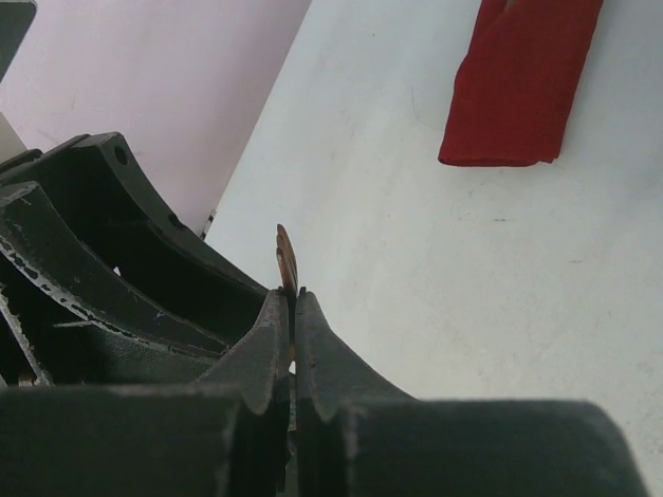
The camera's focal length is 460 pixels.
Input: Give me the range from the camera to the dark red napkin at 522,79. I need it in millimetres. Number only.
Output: 329
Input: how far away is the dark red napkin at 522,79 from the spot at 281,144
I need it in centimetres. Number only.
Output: 30.6
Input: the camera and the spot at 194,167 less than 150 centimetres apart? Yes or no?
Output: yes
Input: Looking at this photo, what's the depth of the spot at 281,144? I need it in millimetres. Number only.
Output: 564
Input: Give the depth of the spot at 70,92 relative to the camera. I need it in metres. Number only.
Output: 0.538
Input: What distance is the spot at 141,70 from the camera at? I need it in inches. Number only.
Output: 22.5
